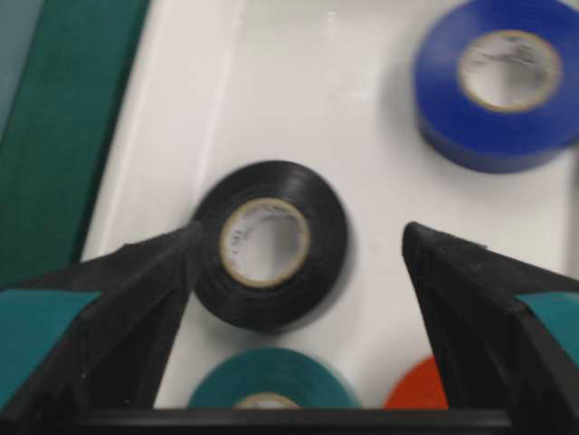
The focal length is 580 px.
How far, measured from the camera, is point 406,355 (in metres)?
0.225

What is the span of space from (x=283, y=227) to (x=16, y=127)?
16.0cm

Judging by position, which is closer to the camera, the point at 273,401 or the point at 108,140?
the point at 273,401

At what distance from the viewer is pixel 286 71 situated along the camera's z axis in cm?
27.3

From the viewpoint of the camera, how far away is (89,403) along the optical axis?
96 mm

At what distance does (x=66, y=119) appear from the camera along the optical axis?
300 millimetres

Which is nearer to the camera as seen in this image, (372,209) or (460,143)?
(460,143)

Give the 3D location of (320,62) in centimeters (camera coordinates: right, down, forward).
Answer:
(1.8, -7.1, 27.0)

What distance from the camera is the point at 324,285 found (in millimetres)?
221

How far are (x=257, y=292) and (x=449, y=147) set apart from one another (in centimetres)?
9.6

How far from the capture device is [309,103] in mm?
265

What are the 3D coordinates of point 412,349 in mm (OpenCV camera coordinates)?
(51, 53, 225)

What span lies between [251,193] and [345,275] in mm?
51

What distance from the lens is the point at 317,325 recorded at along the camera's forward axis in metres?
0.237

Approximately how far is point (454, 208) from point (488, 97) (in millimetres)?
47

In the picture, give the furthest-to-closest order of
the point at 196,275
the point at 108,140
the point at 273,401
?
the point at 108,140
the point at 273,401
the point at 196,275

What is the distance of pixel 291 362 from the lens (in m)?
0.218
